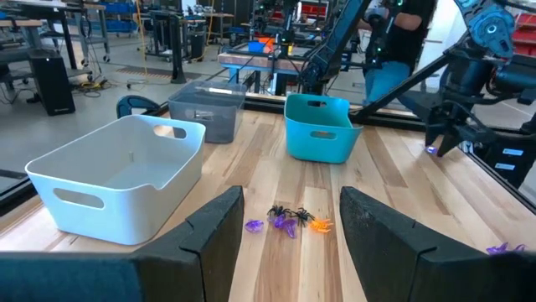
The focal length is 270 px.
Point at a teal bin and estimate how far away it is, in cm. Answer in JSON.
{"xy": [315, 130], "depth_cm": 47.2}
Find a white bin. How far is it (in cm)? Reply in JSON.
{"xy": [114, 180], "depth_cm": 40.6}
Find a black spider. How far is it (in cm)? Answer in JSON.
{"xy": [302, 214], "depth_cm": 37.3}
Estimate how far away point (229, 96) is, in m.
0.659
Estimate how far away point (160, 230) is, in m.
0.328
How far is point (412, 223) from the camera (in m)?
0.074
